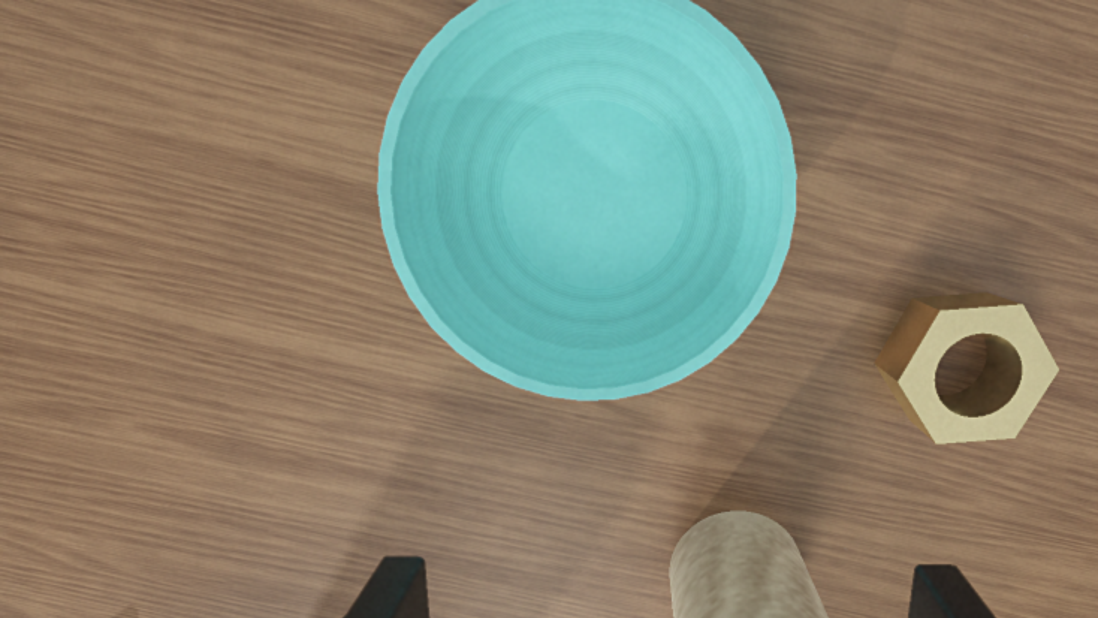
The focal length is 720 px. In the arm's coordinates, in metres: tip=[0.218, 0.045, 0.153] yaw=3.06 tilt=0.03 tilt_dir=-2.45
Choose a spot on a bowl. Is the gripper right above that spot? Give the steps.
Bowl: at (587, 192)
Spot straight below the gripper: (649, 392)
Offset right in the image: about -0.019 m
Offset up in the image: about 0.060 m
Image right, in the arm's axes = (cos(yaw), sin(yaw)) = (cos(3.06), sin(3.06)) = (-0.997, 0.082)
Image up, in the arm's axes = (-sin(yaw), cos(yaw)) = (-0.082, -0.997)
Move = offset right * image right + offset up * image up = -0.019 * (-0.997, 0.082) + 0.060 * (-0.082, -0.997) = (0.014, -0.061) m
Target = tip + move = (0.218, 0.045) + (0.014, -0.061) = (0.232, -0.016) m
Distance to move = sqrt(0.014^2 + (-0.061)^2) = 0.063 m
Lined up (within 0.02 m)? 0.063 >= 0.02, so no
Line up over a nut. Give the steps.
Nut: at (998, 380)
Spot straight below the gripper: (649, 392)
Offset right in the image: about 0.101 m
Offset up in the image: about 0.007 m
Image right, in the arm's axes = (cos(yaw), sin(yaw)) = (cos(3.06), sin(3.06)) = (-0.997, 0.082)
Image up, in the arm's axes = (-sin(yaw), cos(yaw)) = (-0.082, -0.997)
Move = offset right * image right + offset up * image up = 0.101 * (-0.997, 0.082) + 0.007 * (-0.082, -0.997) = (-0.101, 0.001) m
Target = tip + move = (0.218, 0.045) + (-0.101, 0.001) = (0.117, 0.046) m
Distance to move = sqrt((-0.101)^2 + 0.001^2) = 0.101 m
Lined up before the move (within 0.02 m)? 0.101 >= 0.02, so no
